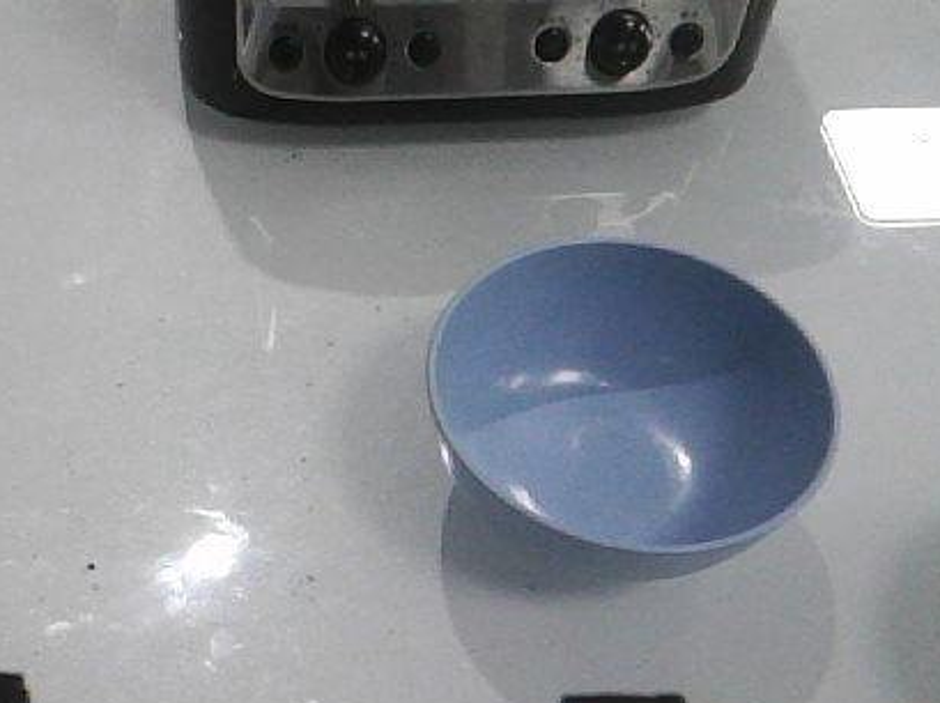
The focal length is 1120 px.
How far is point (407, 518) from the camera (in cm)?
41.2
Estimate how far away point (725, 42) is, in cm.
49.6
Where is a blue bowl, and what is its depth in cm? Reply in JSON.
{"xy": [633, 394], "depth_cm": 43.3}
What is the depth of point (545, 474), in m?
0.418
